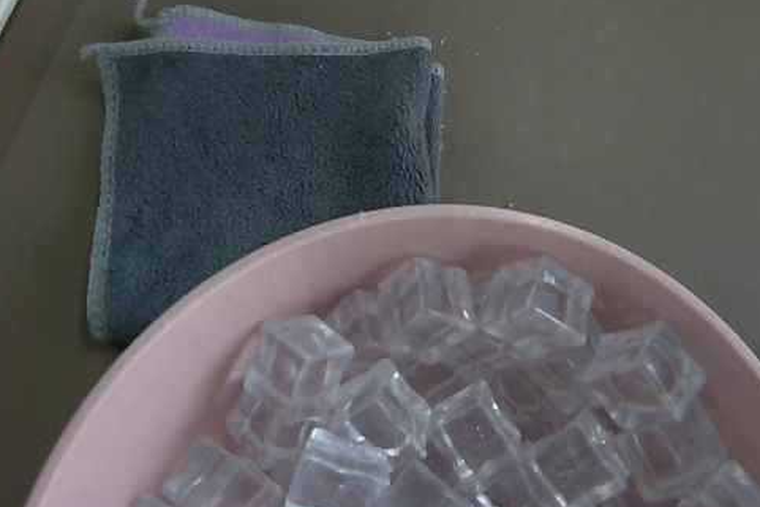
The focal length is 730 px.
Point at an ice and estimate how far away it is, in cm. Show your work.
Pixel: (340, 479)
Opposite edges: (294, 476), (375, 505)
Size in the image = √((375 - 294)² + (505 - 476)²) = 86 px
Physical size ≈ 2.5 cm
Depth = focal length · physical size / size in the image = 730 · 2.5 / 86 = 21.2 cm
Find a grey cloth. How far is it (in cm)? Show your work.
Pixel: (242, 144)
Opposite edges: (100, 191), (436, 187)
Size in the image = √((436 - 100)² + (191 - 187)²) = 336 px
Physical size ≈ 12.4 cm
Depth = focal length · physical size / size in the image = 730 · 12.4 / 336 = 26.9 cm
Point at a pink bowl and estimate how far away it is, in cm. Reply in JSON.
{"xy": [150, 405], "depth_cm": 18.5}
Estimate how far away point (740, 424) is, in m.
0.20
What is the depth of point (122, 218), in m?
0.26
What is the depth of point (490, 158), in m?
0.31
